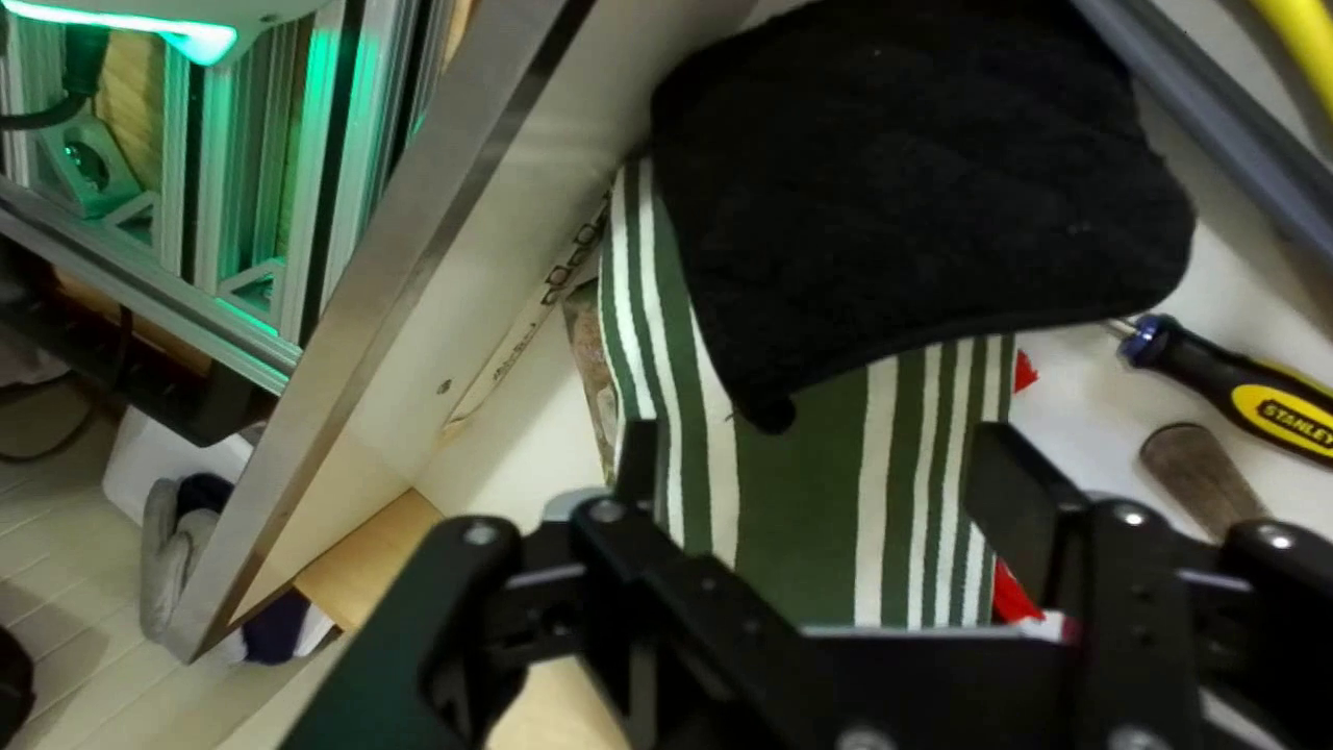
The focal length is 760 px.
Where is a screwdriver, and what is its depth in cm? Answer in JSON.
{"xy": [1240, 384], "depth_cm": 29.0}
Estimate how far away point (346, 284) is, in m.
0.234
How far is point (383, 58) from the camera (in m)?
0.314
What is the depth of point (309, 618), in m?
1.624
